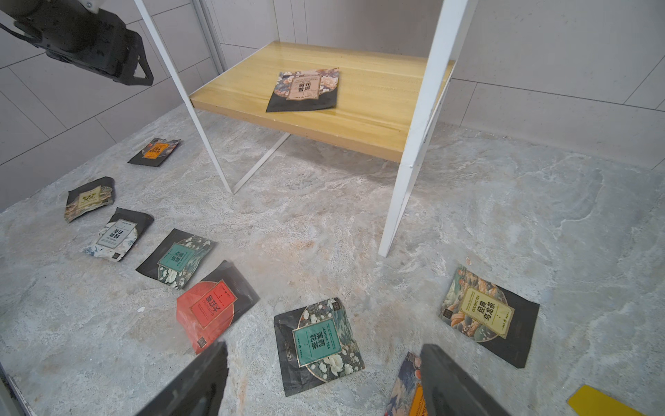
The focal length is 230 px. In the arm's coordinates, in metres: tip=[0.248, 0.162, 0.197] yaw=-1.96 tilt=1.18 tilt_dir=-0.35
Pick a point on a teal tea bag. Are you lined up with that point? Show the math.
Teal tea bag: pixel (316, 342)
Where the gripper would land if lowered vertically: (339, 404)
Gap right in the picture ≈ -0.025 m
Gap up in the picture ≈ 0.053 m
Picture right, in the arm's axes = (cos(yaw), sin(yaw)) = (cos(-1.96), sin(-1.96)) = (-0.379, -0.925)
Picture up, in the arm's axes = (-sin(yaw), cos(yaw)) = (0.925, -0.379)
Move = gap right × picture right + gap up × picture up = -0.025 × (-0.379, -0.925) + 0.053 × (0.925, -0.379) = (0.058, 0.003) m
Target = tip + move = (0.248, 0.162) + (0.058, 0.003) = (0.306, 0.165) m
Length of the move = √(0.058² + 0.003²) = 0.058 m
Lined up (within 0.02 m)? 0.058 ≥ 0.02, so no
